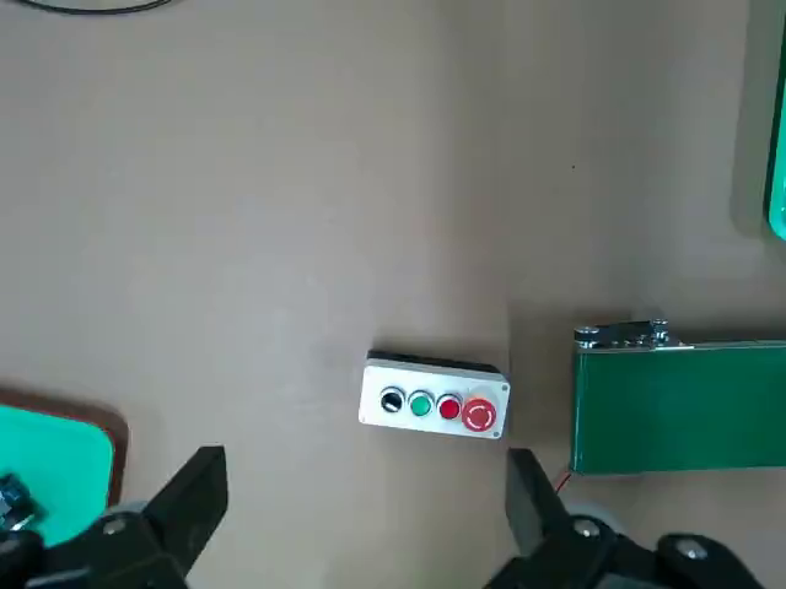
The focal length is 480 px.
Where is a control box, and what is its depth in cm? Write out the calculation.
Position in the image: (419, 393)
Edge pixels: (363, 386), (507, 404)
Span in the image = √((507 − 363)² + (404 − 386)²) = 145 px
True span ≈ 16.8 cm
Depth = focal length × true span / span in the image = 480 × 16.8 / 145 = 55.6 cm
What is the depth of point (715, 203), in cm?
58.3
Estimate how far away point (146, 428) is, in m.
0.626
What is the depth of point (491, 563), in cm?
66.6
